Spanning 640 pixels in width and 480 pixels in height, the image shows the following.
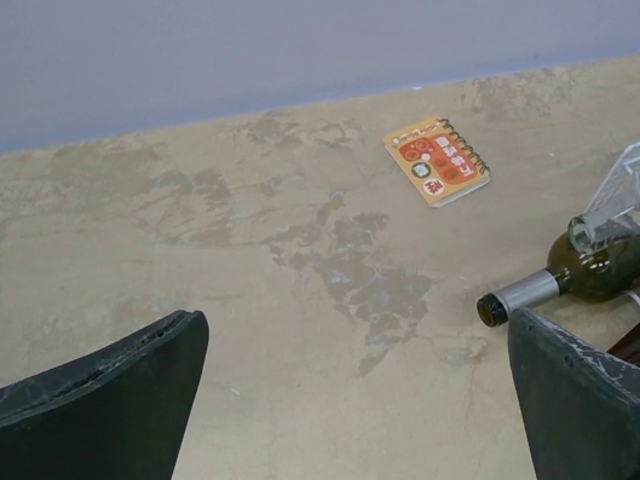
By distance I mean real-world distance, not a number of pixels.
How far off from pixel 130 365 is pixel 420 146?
1.688 feet

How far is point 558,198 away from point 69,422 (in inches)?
21.91

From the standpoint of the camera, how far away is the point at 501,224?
533 mm

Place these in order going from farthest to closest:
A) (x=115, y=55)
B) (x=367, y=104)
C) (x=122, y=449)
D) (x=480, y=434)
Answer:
(x=367, y=104)
(x=115, y=55)
(x=480, y=434)
(x=122, y=449)

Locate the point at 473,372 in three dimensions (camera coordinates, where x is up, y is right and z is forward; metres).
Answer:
(-0.119, 0.137, 0.452)

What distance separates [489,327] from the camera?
0.43 m

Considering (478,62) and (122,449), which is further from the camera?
(478,62)

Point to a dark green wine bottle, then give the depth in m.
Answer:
[603, 265], 0.426 m

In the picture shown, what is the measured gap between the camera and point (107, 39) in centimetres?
52.4

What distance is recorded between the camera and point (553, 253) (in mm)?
448

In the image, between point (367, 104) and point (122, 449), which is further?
point (367, 104)

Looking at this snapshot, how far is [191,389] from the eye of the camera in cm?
14.2

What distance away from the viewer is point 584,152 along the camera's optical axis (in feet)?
1.92

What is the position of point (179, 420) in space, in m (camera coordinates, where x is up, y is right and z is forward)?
(-0.045, -0.034, 0.135)

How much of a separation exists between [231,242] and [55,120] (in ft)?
0.80

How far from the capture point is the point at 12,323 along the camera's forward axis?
49.7 centimetres

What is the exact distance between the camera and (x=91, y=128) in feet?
2.00

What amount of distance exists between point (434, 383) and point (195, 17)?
416 mm
